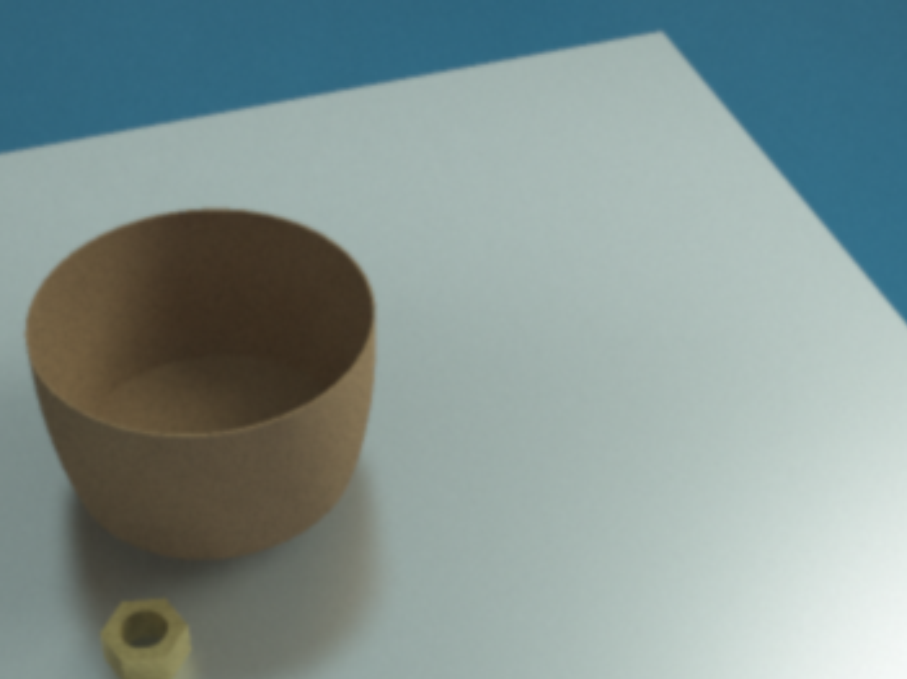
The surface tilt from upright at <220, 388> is 90 deg.
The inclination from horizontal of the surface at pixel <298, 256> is 88 deg.
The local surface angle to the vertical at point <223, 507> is 6 deg.
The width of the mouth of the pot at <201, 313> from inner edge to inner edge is 18.4 cm.
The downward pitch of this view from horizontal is 41 deg.
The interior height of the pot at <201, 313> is 10.2 cm.
